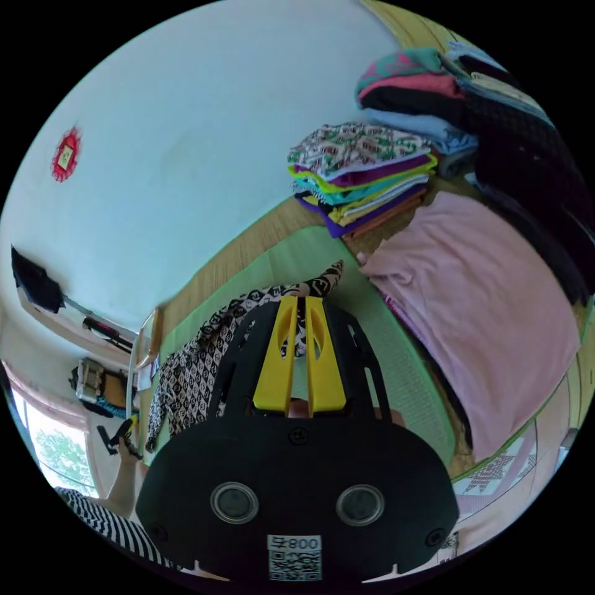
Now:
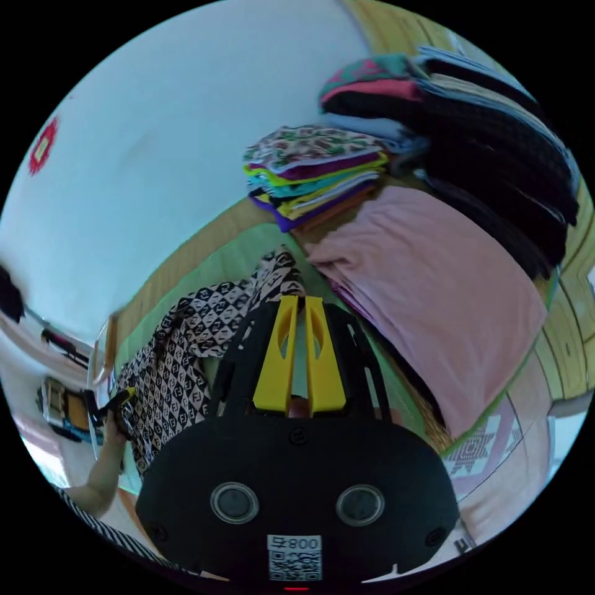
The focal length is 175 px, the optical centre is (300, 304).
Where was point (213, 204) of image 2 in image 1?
[259, 203]
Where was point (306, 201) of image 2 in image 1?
[357, 206]
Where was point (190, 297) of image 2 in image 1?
[242, 298]
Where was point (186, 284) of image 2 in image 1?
[236, 283]
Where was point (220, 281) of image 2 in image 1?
[272, 284]
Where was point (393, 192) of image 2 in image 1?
[445, 199]
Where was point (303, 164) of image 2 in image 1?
[353, 170]
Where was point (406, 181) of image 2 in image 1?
[456, 184]
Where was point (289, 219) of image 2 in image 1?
[341, 225]
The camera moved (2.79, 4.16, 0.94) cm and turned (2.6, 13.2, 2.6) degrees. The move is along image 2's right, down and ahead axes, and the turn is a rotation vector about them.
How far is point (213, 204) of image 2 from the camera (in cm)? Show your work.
Match in image 1: (259, 203)
Lens distortion: too large to triangulate
Depth by eye ≈ 74.8 cm
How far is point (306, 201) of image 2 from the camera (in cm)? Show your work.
Match in image 1: (357, 206)
Lens distortion: too large to triangulate
Depth by eye ≈ 43.5 cm
